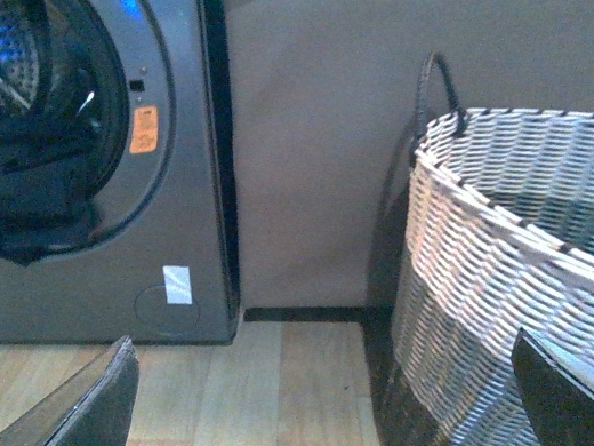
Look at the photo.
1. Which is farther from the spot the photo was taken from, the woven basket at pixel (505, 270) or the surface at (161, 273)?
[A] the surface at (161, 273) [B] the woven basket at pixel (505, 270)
[A]
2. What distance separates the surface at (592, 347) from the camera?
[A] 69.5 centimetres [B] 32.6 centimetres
[B]
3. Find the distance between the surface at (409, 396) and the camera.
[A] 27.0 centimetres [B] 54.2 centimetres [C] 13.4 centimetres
[B]
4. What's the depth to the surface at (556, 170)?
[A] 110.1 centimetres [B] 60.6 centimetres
[B]
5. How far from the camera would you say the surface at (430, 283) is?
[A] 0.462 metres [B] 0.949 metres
[A]
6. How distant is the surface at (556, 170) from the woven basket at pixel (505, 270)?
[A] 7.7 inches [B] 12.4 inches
[B]
